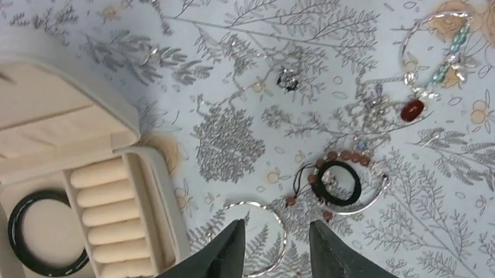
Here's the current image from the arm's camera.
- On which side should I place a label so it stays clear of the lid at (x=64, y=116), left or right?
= right
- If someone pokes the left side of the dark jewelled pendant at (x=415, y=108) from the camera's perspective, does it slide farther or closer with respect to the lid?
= farther
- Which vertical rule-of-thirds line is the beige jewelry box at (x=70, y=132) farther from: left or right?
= right
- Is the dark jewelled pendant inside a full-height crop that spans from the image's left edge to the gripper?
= no
